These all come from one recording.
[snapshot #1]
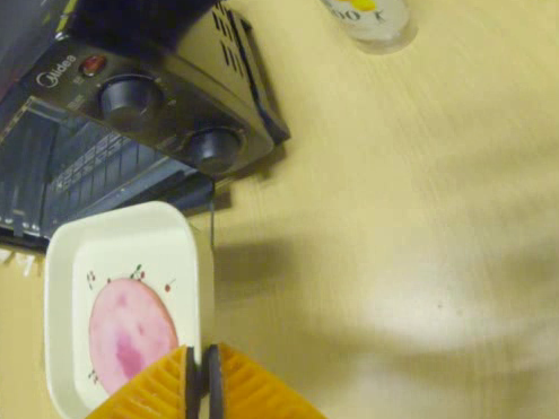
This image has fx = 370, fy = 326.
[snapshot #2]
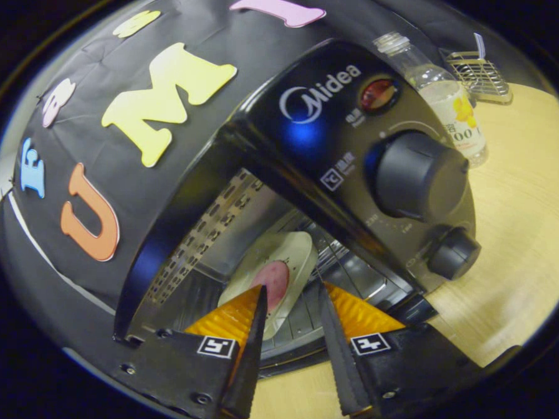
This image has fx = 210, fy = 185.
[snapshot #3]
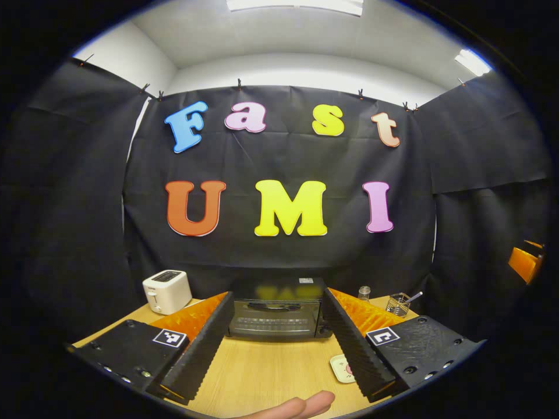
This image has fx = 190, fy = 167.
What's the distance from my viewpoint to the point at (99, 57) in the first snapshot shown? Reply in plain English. About 5.8 in.
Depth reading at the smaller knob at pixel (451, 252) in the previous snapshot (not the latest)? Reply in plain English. 3.0 in from the camera.
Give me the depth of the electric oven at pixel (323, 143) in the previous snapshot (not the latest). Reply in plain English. It's roughly 2.2 in from the lens.
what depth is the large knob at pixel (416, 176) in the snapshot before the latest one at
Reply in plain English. It's 1.9 in away.
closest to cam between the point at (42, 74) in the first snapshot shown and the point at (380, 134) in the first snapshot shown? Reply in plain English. The point at (42, 74) in the first snapshot shown is the nearer one.
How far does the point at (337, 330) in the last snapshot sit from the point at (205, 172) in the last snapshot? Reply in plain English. It's about 34.5 in.
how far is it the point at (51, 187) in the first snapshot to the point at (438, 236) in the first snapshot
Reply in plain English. About 17.2 in apart.
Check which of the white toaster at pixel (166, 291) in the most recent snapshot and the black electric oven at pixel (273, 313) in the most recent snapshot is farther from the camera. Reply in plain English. The white toaster is deeper.
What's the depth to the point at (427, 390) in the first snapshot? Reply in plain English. It's roughly 7.3 in from the lens.
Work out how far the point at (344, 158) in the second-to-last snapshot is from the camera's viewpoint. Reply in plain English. Close to 2.3 in.
